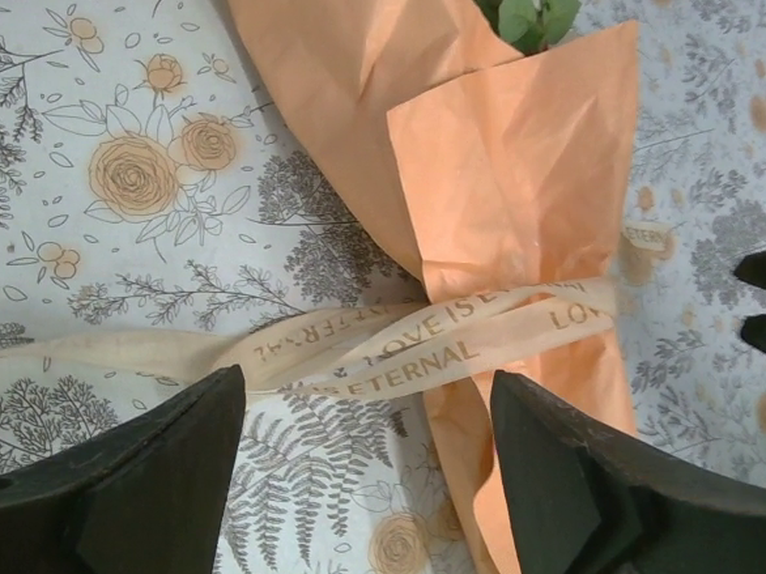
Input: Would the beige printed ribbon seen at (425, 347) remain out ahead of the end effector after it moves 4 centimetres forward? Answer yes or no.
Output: Yes
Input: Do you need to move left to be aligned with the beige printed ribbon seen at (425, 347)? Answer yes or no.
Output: No
